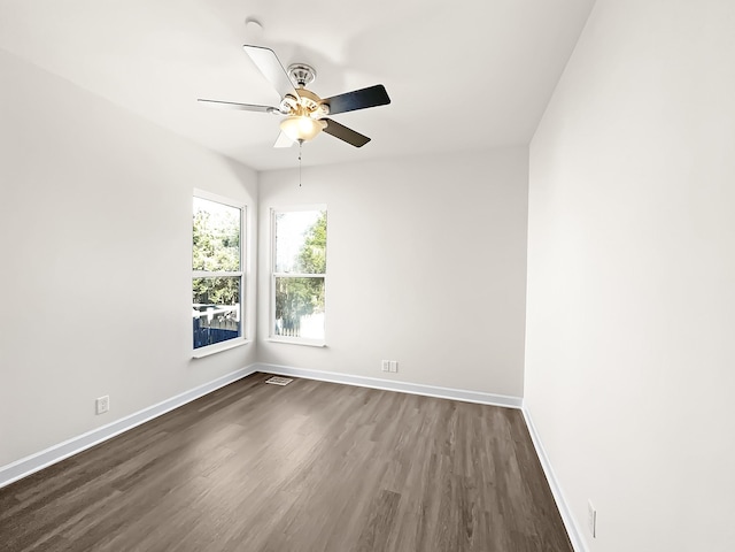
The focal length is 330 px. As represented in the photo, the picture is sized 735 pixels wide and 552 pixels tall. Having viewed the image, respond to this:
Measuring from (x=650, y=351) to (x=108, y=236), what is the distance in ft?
11.2

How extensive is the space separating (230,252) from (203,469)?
251 cm

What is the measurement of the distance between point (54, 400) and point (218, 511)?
4.91 feet

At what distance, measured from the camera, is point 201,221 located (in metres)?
3.61

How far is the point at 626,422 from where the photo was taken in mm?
1159

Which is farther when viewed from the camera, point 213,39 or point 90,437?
point 90,437

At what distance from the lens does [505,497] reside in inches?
80.4

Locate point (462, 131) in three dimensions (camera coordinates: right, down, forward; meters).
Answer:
(0.87, -1.33, 3.01)

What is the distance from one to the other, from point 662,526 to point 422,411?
2.45 m

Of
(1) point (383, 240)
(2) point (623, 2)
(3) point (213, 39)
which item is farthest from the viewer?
(1) point (383, 240)

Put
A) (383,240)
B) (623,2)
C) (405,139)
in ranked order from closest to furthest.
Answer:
(623,2)
(405,139)
(383,240)

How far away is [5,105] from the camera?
2012mm

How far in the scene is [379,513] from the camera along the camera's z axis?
1.89 meters

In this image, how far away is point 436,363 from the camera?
12.0 feet

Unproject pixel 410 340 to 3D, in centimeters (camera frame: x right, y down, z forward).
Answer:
(49, 74, 374)

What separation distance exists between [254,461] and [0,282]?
1982mm

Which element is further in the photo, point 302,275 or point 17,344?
point 302,275

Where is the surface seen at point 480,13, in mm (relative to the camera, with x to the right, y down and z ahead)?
(558, -1293, 1611)

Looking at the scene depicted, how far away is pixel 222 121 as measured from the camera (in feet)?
9.48

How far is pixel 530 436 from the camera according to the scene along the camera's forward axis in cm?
280

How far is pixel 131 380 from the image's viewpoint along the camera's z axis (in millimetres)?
2830

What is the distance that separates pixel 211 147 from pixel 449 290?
3007 millimetres

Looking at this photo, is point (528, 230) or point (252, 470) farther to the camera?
point (528, 230)
